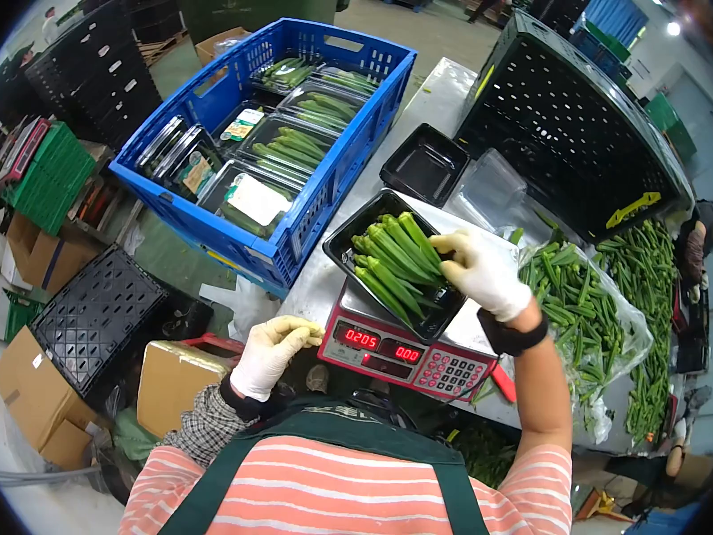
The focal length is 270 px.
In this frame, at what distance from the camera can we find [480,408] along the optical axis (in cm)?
47.7

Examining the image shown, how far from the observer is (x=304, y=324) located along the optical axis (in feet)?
1.063

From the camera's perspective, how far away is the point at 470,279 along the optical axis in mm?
284

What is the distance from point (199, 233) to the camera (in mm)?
489

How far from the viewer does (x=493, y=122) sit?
0.711 meters

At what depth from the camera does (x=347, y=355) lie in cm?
43.0

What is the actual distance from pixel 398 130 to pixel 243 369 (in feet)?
2.099

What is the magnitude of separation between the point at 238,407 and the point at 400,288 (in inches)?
10.23

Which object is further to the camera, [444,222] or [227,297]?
[227,297]

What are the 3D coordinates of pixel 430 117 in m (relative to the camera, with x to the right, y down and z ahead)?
(0.208, -0.421, 0.665)

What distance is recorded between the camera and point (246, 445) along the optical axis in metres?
0.197

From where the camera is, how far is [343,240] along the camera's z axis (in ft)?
1.339

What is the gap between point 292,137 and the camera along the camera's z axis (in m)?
0.497

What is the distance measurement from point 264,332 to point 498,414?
51.3 cm

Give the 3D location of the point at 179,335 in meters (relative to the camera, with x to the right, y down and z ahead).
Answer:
(-0.803, 0.307, 1.027)

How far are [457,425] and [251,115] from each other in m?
1.545

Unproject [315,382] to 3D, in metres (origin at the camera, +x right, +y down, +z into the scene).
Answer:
(-0.184, 0.525, 1.157)

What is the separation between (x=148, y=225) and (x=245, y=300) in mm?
813

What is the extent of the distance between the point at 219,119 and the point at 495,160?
27.94 inches
